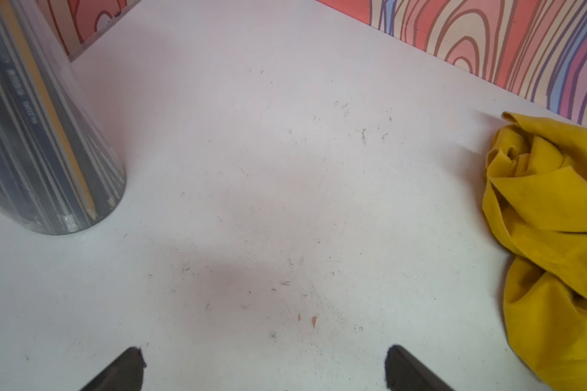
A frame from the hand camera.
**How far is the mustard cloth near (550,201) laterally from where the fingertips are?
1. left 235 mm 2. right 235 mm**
2.

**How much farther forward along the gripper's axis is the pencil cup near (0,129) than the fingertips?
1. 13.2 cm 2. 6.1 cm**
2.

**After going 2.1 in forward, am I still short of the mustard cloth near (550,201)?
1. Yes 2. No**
1.

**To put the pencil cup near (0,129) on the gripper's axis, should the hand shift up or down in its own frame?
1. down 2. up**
2.

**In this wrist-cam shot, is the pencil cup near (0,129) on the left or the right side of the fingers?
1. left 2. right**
1.

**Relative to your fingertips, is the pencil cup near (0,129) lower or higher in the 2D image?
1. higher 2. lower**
1.

